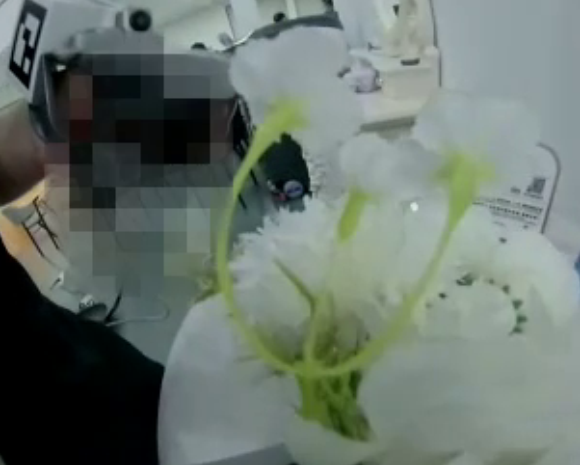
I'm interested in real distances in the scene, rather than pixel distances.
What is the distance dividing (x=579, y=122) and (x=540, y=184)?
20.4cm

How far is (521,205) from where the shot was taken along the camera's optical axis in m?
0.256

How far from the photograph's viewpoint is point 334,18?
5.332 ft

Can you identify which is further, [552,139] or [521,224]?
[552,139]

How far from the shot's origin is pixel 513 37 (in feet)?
1.299

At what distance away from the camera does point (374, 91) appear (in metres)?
0.940

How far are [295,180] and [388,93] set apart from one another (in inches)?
49.77

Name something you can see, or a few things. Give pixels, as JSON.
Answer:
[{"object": "blooms", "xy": [448, 321]}]

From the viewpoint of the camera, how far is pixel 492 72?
1.629 feet

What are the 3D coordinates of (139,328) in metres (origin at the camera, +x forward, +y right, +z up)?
(1.625, -0.880, -0.508)

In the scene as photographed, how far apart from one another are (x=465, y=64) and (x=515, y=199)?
1.790ft

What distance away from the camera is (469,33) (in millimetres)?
545

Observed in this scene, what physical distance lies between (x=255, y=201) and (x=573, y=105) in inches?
85.82

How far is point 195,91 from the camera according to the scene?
0.151 meters

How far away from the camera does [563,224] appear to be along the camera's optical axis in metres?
0.270

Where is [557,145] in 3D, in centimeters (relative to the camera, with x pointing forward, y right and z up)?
(34.5, 42.4, 17.0)

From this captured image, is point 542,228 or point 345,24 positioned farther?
point 345,24
